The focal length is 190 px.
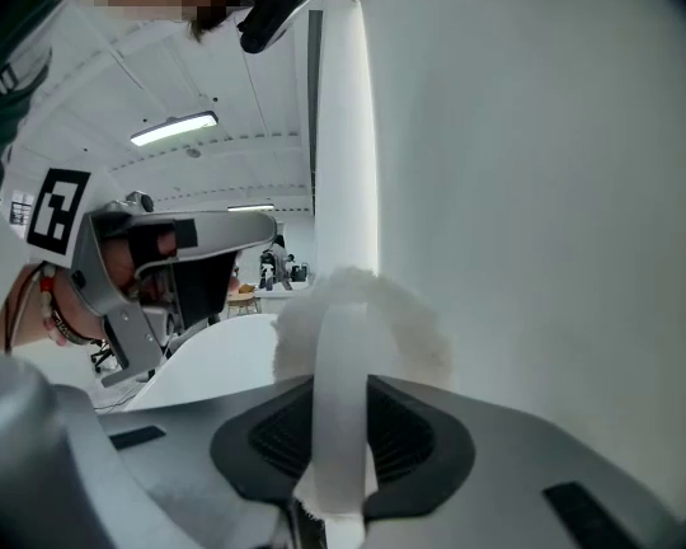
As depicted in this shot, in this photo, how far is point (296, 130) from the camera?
2174 millimetres

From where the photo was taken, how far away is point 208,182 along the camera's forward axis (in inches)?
128.84

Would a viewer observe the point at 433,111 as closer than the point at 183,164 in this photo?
Yes

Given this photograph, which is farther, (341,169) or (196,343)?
(196,343)

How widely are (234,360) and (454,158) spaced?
1.118m

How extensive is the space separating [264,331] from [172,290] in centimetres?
98.3

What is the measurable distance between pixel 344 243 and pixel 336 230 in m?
0.046

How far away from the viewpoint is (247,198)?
403.9 centimetres

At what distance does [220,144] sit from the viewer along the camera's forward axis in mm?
2185

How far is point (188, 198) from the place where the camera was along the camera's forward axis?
145.76 inches

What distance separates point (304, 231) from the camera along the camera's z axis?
541.9 centimetres

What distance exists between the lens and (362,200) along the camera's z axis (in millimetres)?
548

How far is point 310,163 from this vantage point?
2791 mm

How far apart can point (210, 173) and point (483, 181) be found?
13.873ft

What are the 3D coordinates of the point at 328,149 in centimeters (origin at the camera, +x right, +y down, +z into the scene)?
(-4.8, -39.6, 54.6)

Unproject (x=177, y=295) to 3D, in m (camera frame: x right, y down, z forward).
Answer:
(-0.137, 0.017, 0.131)

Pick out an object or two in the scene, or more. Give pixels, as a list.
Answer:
- grey wall [553, 200]

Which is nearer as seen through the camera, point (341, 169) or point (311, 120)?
point (341, 169)
